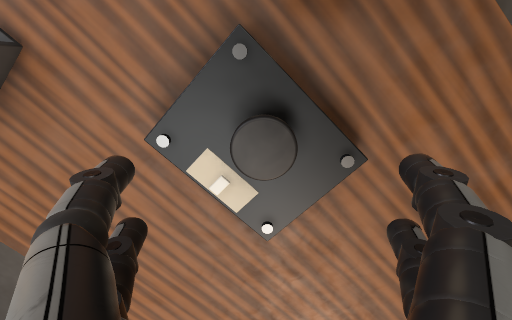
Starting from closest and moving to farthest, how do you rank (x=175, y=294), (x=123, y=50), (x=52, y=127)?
(x=123, y=50) < (x=52, y=127) < (x=175, y=294)

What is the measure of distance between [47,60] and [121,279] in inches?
14.31

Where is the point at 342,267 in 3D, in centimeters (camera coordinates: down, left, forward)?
(18.4, -14.8, 43.5)

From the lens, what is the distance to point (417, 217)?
1.292 ft

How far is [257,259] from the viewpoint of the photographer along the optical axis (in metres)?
0.44

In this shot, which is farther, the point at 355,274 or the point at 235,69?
the point at 355,274

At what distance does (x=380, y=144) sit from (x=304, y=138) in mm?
123

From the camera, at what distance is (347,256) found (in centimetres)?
42.6

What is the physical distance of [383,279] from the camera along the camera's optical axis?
44.1cm

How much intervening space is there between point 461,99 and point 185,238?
449 millimetres

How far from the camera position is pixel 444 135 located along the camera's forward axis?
34.6 centimetres

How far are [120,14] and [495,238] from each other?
387 millimetres

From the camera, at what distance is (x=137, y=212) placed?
411mm

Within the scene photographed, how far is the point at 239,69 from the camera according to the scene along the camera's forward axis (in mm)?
283

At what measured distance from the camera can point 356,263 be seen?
0.43m

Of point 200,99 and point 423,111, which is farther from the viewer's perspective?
point 423,111

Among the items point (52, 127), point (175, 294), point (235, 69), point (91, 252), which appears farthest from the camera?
point (175, 294)

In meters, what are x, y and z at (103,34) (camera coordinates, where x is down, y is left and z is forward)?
(-0.157, 0.191, 0.318)

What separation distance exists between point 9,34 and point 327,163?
0.43 meters

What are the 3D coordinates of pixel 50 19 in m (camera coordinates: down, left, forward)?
(-0.174, 0.254, 0.314)

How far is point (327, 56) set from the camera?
316 mm

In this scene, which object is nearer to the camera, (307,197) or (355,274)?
(307,197)

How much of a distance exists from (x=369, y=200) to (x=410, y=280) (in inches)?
12.16
